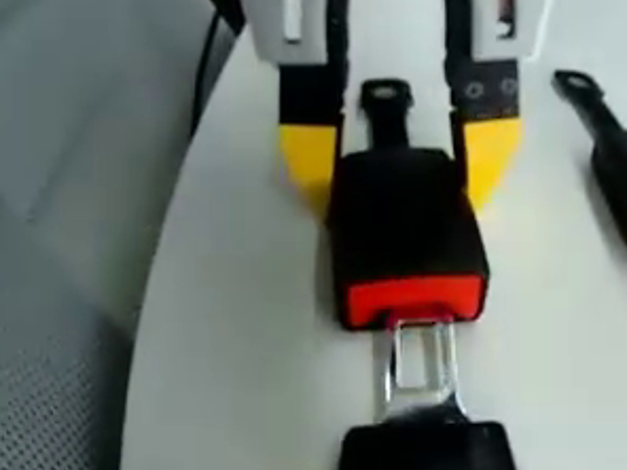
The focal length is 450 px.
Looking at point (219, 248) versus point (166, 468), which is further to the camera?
point (219, 248)

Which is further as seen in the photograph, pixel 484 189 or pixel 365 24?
pixel 365 24

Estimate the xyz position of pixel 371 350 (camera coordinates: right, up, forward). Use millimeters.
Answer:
(19, -39, 147)

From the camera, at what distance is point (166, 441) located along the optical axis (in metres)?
0.138

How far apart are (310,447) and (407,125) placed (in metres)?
0.161

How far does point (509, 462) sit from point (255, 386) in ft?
0.283

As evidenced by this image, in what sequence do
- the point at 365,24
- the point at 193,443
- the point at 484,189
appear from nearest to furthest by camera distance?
the point at 193,443, the point at 484,189, the point at 365,24

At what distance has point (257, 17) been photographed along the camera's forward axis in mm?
136

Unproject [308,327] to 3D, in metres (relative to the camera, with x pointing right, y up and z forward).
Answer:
(-0.002, -0.032, 0.157)

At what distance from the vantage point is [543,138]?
20.4 cm

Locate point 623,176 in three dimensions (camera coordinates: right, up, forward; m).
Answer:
(0.128, 0.029, 0.155)

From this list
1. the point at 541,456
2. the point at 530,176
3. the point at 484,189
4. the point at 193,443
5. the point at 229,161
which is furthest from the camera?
the point at 229,161

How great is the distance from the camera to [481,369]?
0.135m

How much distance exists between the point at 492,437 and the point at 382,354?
0.162 feet

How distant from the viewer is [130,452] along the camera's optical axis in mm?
137

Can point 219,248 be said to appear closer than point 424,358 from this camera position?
No

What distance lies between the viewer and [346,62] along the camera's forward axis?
15.1 cm

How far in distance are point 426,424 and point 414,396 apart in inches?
0.65

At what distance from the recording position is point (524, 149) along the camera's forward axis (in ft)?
0.658

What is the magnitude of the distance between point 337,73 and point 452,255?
72mm

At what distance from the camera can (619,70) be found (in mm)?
247

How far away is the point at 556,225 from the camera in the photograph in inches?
6.62

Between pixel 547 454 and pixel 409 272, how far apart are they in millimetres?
73
